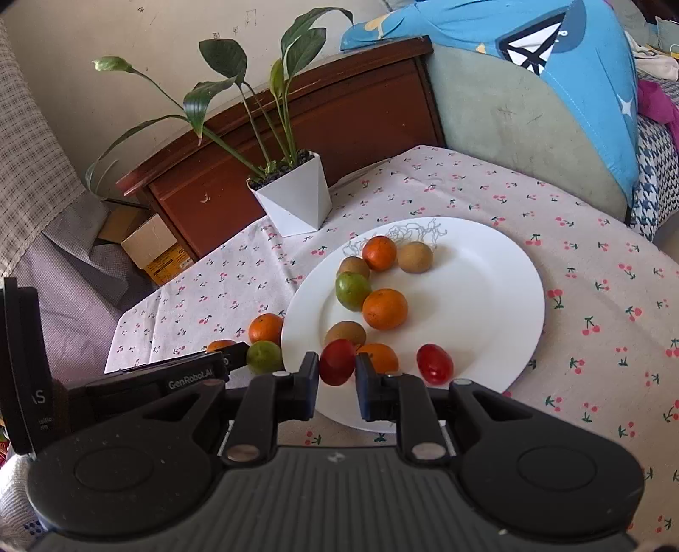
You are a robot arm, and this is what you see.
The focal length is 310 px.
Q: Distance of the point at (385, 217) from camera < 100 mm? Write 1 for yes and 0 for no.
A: 0
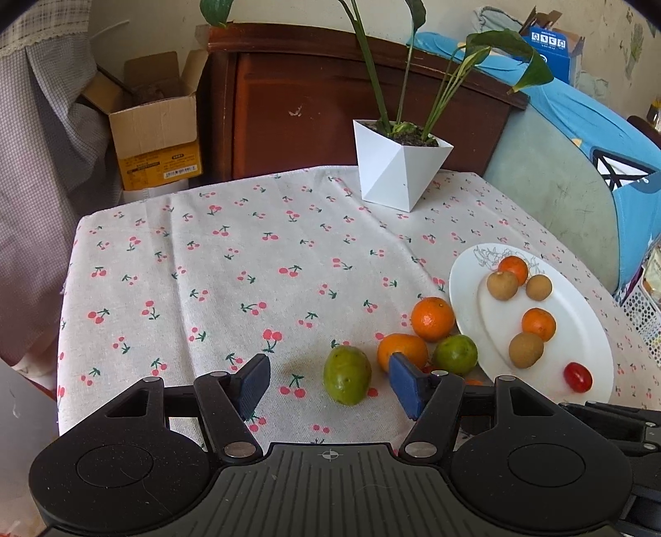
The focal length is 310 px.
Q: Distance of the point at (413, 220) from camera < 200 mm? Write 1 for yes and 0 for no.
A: 0
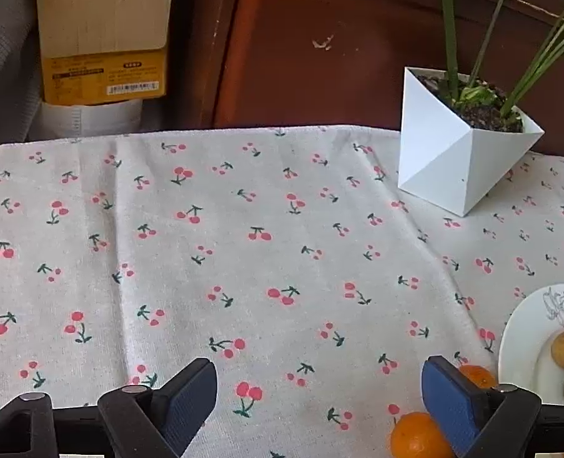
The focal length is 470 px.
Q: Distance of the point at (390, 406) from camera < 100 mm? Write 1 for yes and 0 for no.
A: 0
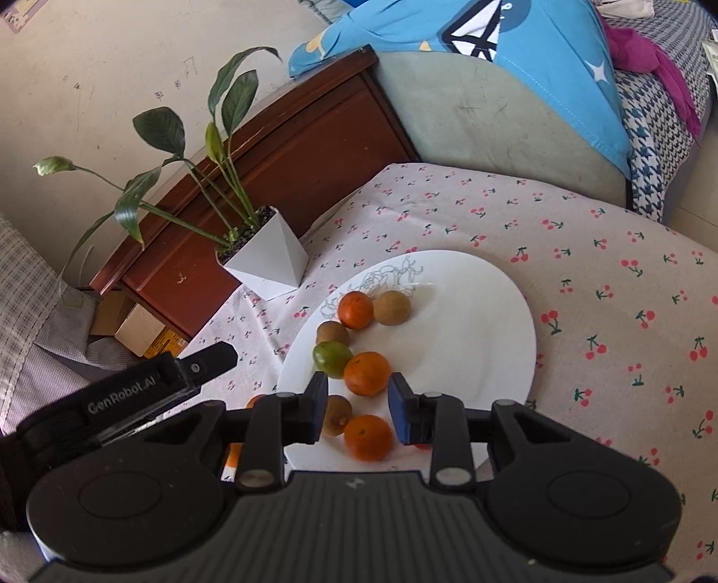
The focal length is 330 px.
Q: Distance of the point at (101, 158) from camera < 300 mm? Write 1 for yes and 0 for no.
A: 0
